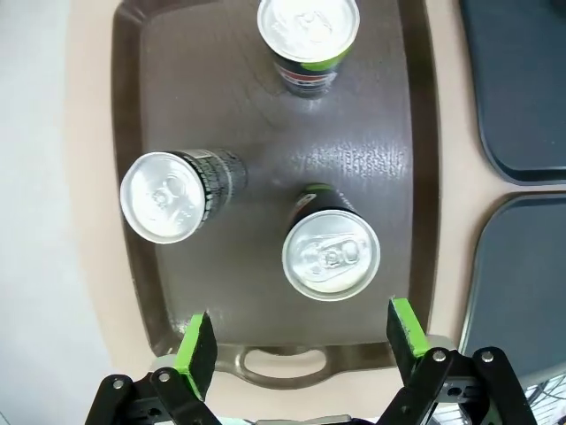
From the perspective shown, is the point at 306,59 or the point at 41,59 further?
the point at 41,59

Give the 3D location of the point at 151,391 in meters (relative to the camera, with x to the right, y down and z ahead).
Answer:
(-0.043, 0.057, 0.087)

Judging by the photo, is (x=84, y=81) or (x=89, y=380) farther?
(x=89, y=380)

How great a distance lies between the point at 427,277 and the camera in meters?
0.274

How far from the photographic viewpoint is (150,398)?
8.5 centimetres

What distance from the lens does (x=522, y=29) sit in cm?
22.4

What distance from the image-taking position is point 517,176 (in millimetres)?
260

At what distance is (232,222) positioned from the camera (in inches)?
11.55

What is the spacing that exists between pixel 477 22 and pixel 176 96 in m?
0.302

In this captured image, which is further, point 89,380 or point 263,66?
point 89,380

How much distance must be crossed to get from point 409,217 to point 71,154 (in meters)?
0.357

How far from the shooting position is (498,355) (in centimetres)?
8.3

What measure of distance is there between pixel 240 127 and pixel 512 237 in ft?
0.965

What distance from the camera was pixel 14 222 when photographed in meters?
0.331

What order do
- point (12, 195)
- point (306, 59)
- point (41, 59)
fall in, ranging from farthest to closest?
1. point (12, 195)
2. point (41, 59)
3. point (306, 59)

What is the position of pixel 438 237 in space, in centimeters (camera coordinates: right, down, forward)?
(13.5, 1.8, 25.8)

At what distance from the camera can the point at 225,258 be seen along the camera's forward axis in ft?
0.989

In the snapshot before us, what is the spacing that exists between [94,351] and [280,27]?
440mm

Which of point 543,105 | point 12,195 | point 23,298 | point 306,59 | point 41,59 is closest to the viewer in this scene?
point 306,59

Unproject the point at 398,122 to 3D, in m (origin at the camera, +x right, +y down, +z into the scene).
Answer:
(0.101, -0.083, 0.261)

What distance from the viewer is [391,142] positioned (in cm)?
26.5

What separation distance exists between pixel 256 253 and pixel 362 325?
0.129 meters

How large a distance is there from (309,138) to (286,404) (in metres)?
0.305
